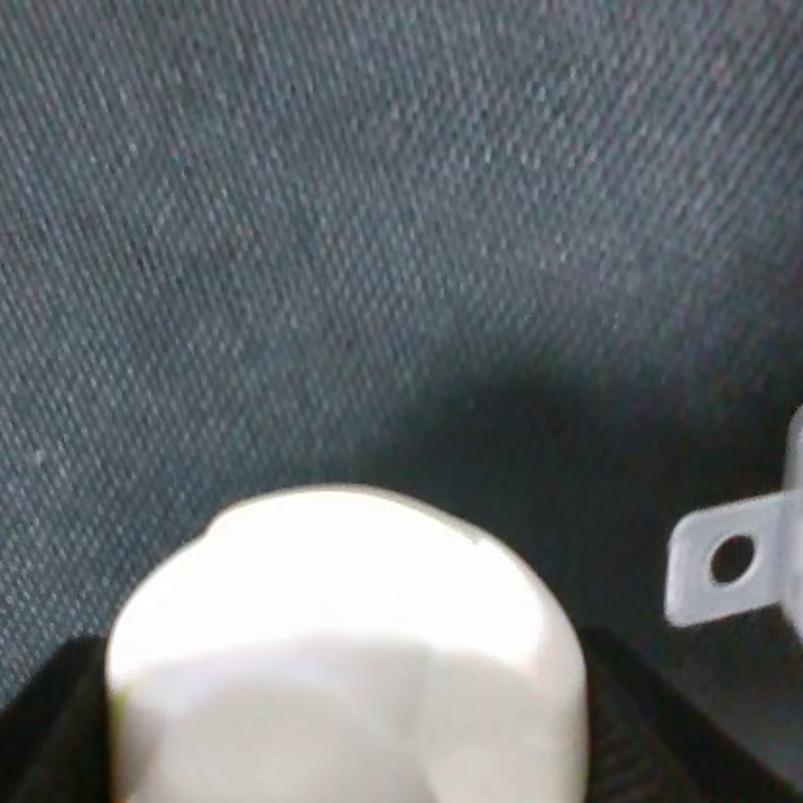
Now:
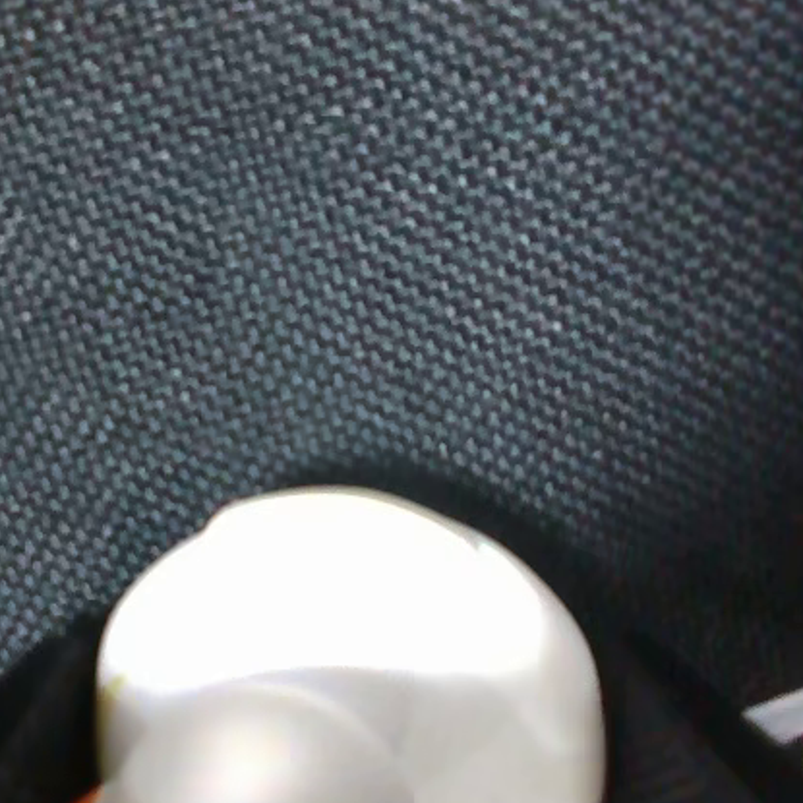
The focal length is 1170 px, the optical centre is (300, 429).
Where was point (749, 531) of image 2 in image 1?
[713, 403]
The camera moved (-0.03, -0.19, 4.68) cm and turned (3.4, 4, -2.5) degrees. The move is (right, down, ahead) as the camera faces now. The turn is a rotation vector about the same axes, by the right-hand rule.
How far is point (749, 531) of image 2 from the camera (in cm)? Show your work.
In image 1: (713, 403)
Lens distortion: small
With the camera's turn undone = (713, 403) rotated by (-3.4, -4, 2.5) degrees = (623, 488)
Shift in x = 623 - 749 = -126 px
Pixels from centre = 623 - 300 = 323 px
Depth = (focal length * move right - pixels from centre * move ahead) / shift = (1170 * (-0.03) - 323 * 4.68) / (-126) = (-35.1 - 1511.64) / (-126) = -1546.74 / (-126) = 12.3 cm
